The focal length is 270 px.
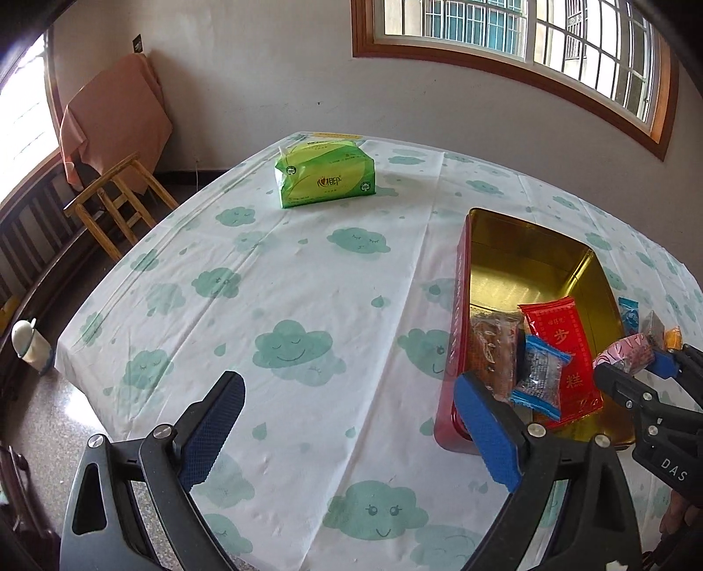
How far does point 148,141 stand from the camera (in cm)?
128.0

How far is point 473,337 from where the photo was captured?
0.179m

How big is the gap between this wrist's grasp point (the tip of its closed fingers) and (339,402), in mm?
71

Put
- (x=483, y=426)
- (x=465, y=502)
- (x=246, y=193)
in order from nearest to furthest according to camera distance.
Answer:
(x=483, y=426) → (x=465, y=502) → (x=246, y=193)

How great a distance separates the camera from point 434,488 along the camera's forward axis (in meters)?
0.143

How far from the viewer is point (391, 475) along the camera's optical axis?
5.98 inches

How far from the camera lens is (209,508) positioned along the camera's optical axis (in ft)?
0.426

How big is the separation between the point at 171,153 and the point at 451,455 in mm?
2516

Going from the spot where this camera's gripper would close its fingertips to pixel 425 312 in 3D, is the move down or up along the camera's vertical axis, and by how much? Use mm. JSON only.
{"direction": "up", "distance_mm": 22}

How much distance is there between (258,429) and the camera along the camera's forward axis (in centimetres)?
17.3

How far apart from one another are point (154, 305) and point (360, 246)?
24.7cm

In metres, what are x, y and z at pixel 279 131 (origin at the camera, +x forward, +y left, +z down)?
(1.263, 0.392, -0.926)

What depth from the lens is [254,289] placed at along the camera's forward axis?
26.0cm

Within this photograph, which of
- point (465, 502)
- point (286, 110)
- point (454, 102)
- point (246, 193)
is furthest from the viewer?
point (286, 110)

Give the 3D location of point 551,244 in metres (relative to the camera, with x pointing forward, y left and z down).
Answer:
(0.249, -0.236, -0.064)

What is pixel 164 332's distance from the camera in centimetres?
22.7

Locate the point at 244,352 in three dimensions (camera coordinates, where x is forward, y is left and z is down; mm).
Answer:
(215, 90, 46)

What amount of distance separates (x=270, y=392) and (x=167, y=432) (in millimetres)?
133

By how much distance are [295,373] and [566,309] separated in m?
0.234

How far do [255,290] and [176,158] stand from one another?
2242 millimetres

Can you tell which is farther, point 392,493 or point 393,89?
point 393,89

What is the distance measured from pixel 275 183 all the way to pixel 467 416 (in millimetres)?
427

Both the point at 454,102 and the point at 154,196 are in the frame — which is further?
the point at 154,196

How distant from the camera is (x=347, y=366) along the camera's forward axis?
207 mm

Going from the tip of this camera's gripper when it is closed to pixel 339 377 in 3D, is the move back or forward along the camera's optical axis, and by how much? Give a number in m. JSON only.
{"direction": "forward", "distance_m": 0.070}

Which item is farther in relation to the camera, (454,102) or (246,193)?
(454,102)

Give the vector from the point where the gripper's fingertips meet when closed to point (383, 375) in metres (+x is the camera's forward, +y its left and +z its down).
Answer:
(0.069, -0.026, 0.024)
